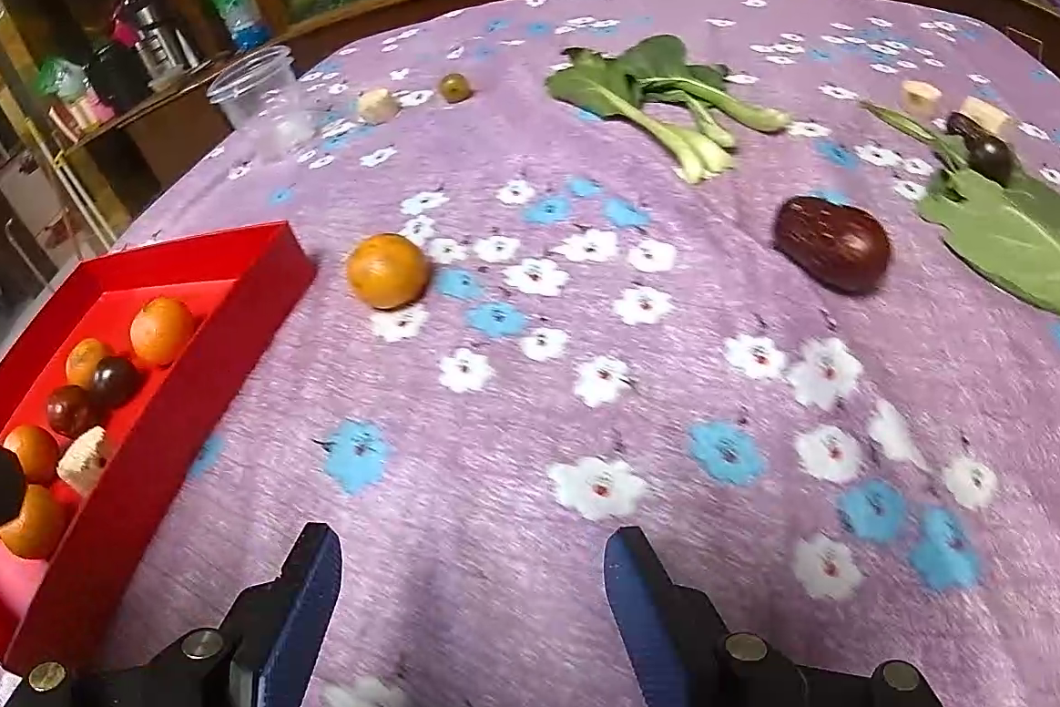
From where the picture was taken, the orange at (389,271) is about 22 centimetres away.
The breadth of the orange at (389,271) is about 3 centimetres.
